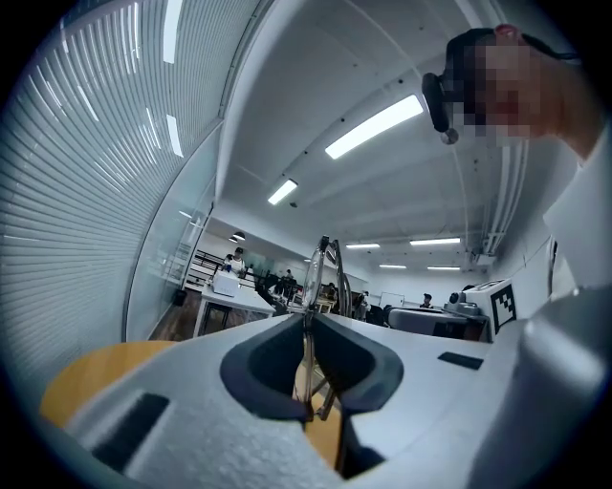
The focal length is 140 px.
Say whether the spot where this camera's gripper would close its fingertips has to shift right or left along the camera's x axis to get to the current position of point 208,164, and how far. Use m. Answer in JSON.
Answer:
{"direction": "left", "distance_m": 1.144}

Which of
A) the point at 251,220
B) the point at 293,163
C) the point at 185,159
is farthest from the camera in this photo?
the point at 251,220

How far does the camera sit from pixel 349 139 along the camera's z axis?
1.426 m

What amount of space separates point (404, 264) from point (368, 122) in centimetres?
603.7

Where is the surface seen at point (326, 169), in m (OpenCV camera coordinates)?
(0.478, -1.685, 3.040)

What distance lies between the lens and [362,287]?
5.877 meters

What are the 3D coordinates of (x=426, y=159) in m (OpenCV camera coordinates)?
(2.154, -1.487, 1.887)

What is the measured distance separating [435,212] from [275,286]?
484.1 cm

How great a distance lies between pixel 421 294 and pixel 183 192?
7.373m

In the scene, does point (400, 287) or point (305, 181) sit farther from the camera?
point (400, 287)

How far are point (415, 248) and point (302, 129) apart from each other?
5664 mm

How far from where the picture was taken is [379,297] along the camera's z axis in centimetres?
567.3

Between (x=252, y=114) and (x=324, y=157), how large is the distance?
1.622 metres

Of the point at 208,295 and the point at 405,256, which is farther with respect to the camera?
the point at 405,256

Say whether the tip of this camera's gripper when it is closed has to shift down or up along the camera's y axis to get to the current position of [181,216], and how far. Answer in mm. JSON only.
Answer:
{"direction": "up", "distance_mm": 355}

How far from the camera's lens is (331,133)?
2.164m

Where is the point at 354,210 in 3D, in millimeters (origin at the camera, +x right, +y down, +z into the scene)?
(1477, -1000, 4178)

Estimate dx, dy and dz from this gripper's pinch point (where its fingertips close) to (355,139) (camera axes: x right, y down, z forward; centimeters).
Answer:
(56.5, -125.1, 129.1)

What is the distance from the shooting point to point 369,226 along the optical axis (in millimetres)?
4738

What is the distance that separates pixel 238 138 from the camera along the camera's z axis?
254.1 cm

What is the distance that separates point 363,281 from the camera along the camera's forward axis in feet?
19.151

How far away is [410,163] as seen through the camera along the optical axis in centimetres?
212.7

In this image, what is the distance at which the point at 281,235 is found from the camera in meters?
4.826

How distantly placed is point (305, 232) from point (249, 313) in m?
3.357

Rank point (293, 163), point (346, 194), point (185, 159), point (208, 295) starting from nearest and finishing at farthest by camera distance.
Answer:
1. point (185, 159)
2. point (208, 295)
3. point (293, 163)
4. point (346, 194)

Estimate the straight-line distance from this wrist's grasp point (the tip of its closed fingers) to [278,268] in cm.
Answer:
579.0
